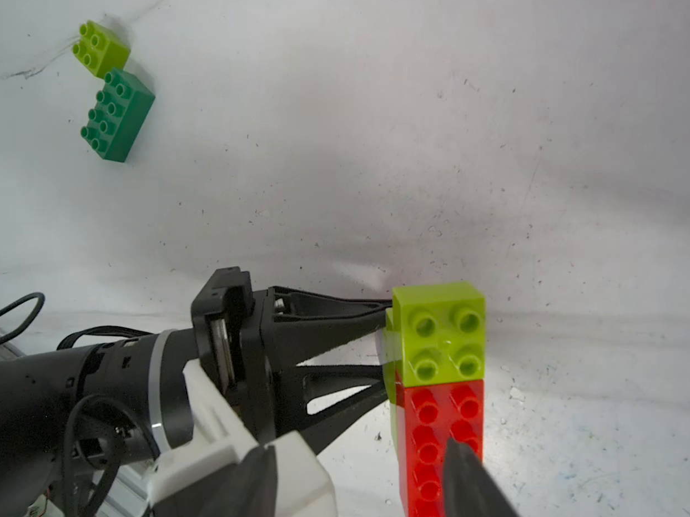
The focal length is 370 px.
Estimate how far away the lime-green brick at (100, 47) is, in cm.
29.4
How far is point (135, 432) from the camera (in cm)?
16.6
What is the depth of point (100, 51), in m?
0.305
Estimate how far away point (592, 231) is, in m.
0.208
